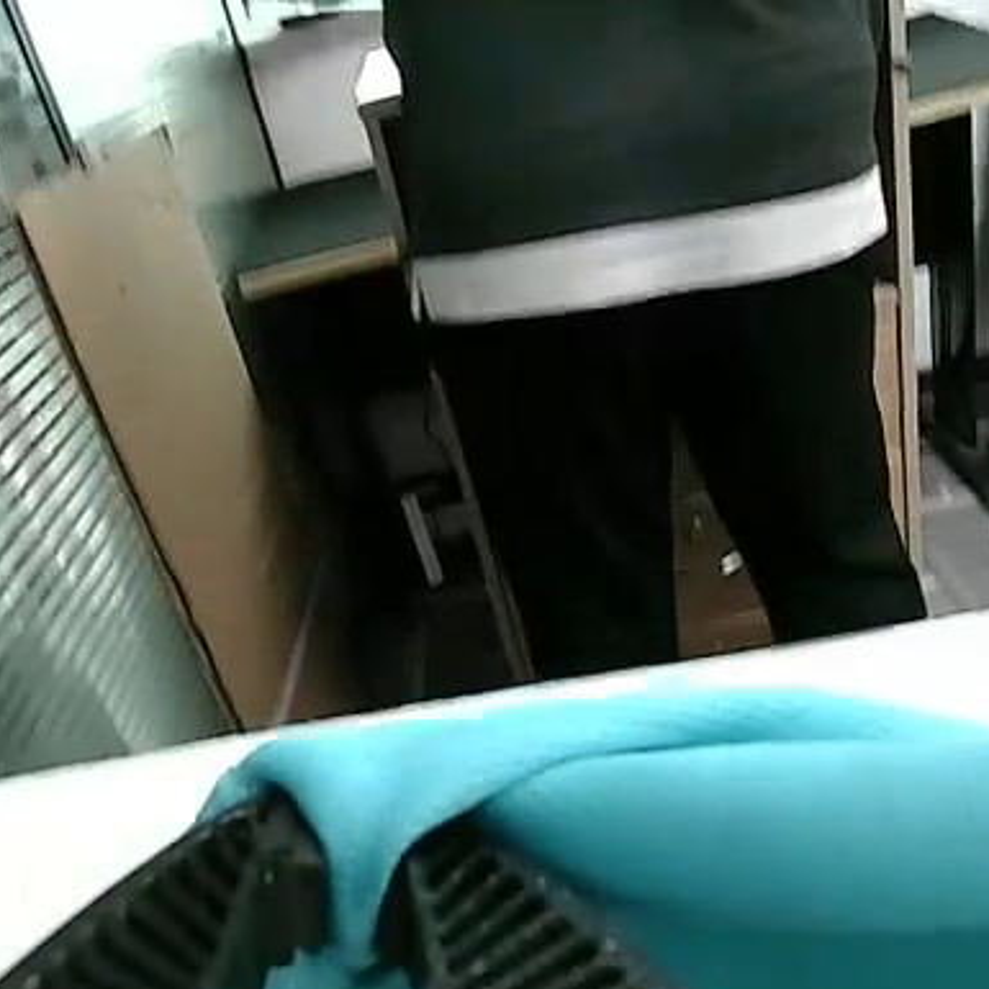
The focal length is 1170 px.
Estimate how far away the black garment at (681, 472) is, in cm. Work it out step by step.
Actual size: about 31.3 cm
Opposite edges: (485, 505), (883, 440)
Size in pixels = sqrt((883 - 485)^2 + (505 - 440)^2) = 403 px
Distance from the camera = focal length * actual size / size in pixels = 1170 * 31.3 / 403 = 90.9 cm
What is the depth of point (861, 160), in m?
0.778
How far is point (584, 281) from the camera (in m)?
0.778
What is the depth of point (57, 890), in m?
0.541
